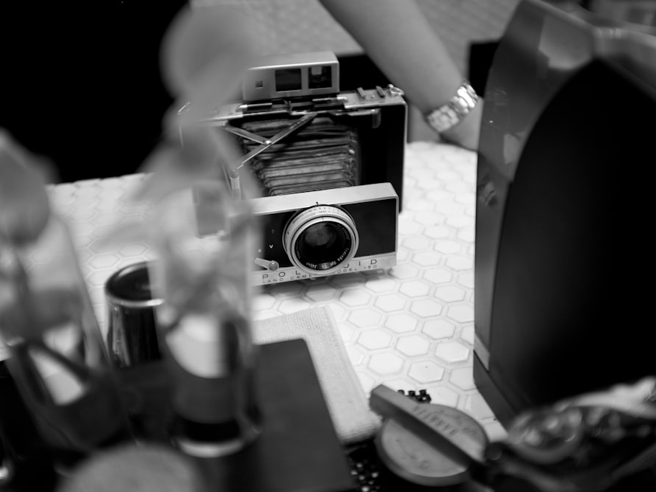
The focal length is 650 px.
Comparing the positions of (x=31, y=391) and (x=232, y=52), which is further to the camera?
(x=31, y=391)

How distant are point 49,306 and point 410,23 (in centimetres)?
61

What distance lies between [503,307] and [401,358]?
15 centimetres

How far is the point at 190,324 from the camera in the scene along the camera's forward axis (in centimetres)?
33

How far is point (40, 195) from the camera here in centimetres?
31

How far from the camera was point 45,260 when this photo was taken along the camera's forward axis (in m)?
0.33

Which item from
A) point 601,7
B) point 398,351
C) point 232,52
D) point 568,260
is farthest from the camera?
point 398,351

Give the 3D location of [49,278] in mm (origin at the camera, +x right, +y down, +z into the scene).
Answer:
(-139, 16, 323)

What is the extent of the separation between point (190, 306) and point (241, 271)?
3 cm

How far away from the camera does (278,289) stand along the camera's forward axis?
720mm

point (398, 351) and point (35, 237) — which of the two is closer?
point (35, 237)

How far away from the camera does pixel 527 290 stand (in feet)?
1.40

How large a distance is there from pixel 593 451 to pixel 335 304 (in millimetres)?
411

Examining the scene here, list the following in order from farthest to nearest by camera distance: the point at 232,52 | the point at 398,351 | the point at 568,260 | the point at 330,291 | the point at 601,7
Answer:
the point at 330,291 > the point at 398,351 > the point at 568,260 > the point at 601,7 > the point at 232,52

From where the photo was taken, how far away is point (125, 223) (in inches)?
12.5

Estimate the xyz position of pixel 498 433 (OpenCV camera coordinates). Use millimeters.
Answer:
(131, 144, 500)

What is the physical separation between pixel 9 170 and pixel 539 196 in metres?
0.29

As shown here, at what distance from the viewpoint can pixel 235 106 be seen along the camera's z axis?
825mm

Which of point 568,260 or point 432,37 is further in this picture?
point 432,37

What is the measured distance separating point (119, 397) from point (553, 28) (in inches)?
12.7

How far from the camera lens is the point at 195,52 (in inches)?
11.1

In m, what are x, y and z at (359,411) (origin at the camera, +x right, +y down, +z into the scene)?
(0.02, 0.12, 0.48)

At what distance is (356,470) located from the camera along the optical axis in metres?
0.43
